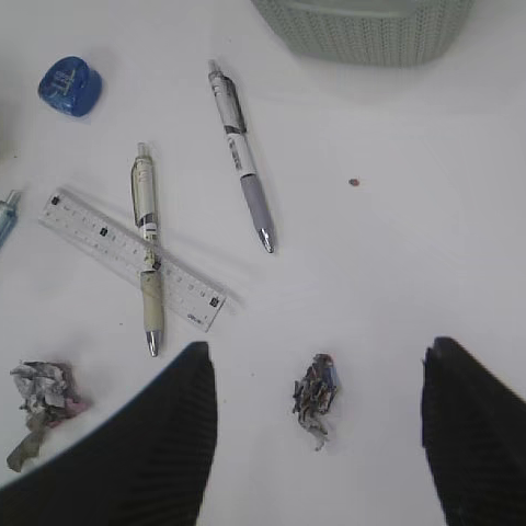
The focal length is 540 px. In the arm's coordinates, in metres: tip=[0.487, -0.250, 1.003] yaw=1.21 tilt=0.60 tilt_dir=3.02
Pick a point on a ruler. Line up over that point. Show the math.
Ruler: pixel (193, 296)
Where the gripper would land: (365, 335)
Offset right in the picture ~ -0.108 m
Offset up in the picture ~ 0.026 m
Picture right, in the arm's axes = (cos(yaw), sin(yaw)) = (cos(1.21), sin(1.21)) = (0.353, 0.936)
Picture up, in the arm's axes = (-sin(yaw), cos(yaw)) = (-0.936, 0.353)
Move = offset right * picture right + offset up * picture up = -0.108 * (0.353, 0.936) + 0.026 * (-0.936, 0.353) = (-0.062, -0.092) m
Target = tip + move = (0.487, -0.250) + (-0.062, -0.092) = (0.425, -0.342) m
Distance to move = sqrt((-0.062)**2 + (-0.092)**2) = 0.111 m
Already lined up (within 0.02 m)? 0.111 >= 0.02, so no
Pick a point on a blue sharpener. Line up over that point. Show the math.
Blue sharpener: pixel (71, 87)
Where the gripper would land: (365, 335)
Offset right in the picture ~ -0.207 m
Offset up in the picture ~ 0.177 m
Picture right, in the arm's axes = (cos(yaw), sin(yaw)) = (cos(1.21), sin(1.21)) = (0.353, 0.936)
Picture up, in the arm's axes = (-sin(yaw), cos(yaw)) = (-0.936, 0.353)
Move = offset right * picture right + offset up * picture up = -0.207 * (0.353, 0.936) + 0.177 * (-0.936, 0.353) = (-0.239, -0.131) m
Target = tip + move = (0.487, -0.250) + (-0.239, -0.131) = (0.248, -0.381) m
Distance to move = sqrt((-0.239)**2 + (-0.131)**2) = 0.273 m
Already lined up (within 0.02 m)? 0.273 >= 0.02, so no
